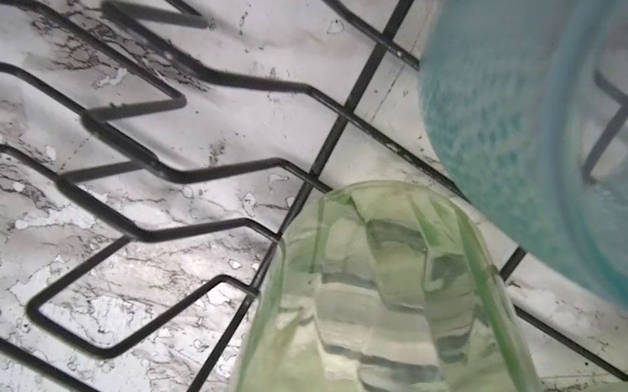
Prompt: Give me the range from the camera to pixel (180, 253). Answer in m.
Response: Approximately 0.208m

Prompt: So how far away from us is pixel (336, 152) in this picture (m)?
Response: Approximately 0.180m

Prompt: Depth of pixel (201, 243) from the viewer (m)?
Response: Approximately 0.204m

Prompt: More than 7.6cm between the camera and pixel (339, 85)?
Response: Yes

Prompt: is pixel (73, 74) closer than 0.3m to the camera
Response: Yes

